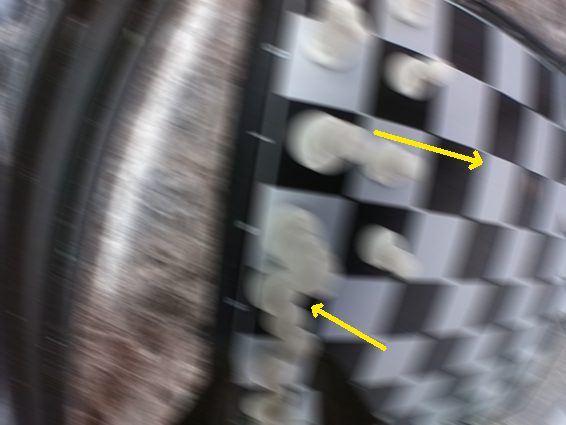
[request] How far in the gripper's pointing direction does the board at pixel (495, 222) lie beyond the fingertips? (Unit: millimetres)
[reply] around 47 mm
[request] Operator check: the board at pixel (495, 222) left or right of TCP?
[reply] right
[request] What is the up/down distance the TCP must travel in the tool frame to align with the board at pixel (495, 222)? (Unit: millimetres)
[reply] up 30 mm
